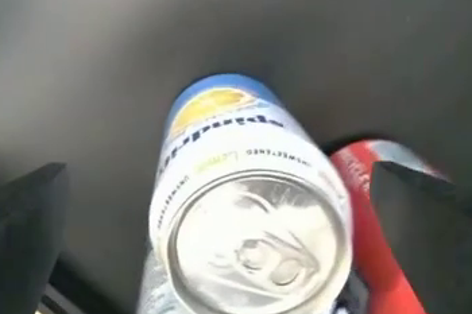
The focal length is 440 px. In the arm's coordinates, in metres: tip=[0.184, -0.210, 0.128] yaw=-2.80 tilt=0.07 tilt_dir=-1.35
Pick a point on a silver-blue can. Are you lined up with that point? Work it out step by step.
Silver-blue can: at (246, 231)
Where the gripper would land: (212, 151)
Gap right in the image ~ 0.009 m
Gap up in the image ~ -0.019 m
Image right, in the arm's axes = (cos(yaw), sin(yaw)) = (cos(-2.80), sin(-2.80)) = (-0.942, -0.335)
Image up, in the arm's axes = (-sin(yaw), cos(yaw)) = (0.335, -0.942)
Move = gap right * image right + gap up * image up = 0.009 * (-0.942, -0.335) + (-0.019) * (0.335, -0.942) = (-0.015, 0.015) m
New position = tip + move = (0.184, -0.210) + (-0.015, 0.015) = (0.169, -0.195) m
Length of the move = sqrt((-0.015)**2 + 0.015**2) = 0.021 m
Lined up (within 0.02 m)? 0.021 >= 0.02, so no
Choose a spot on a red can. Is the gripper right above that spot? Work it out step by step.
Red can: at (363, 227)
Where the gripper would land: (212, 151)
Gap right in the image ~ 0.063 m
Gap up in the image ~ -0.046 m
Image right, in the arm's axes = (cos(yaw), sin(yaw)) = (cos(-2.80), sin(-2.80)) = (-0.942, -0.335)
Image up, in the arm's axes = (-sin(yaw), cos(yaw)) = (0.335, -0.942)
Move = gap right * image right + gap up * image up = 0.063 * (-0.942, -0.335) + (-0.046) * (0.335, -0.942) = (-0.075, 0.022) m
New position = tip + move = (0.184, -0.210) + (-0.075, 0.022) = (0.109, -0.188) m
Length of the move = sqrt((-0.075)**2 + 0.022**2) = 0.078 m
Lined up (within 0.02 m)? 0.078 >= 0.02, so no
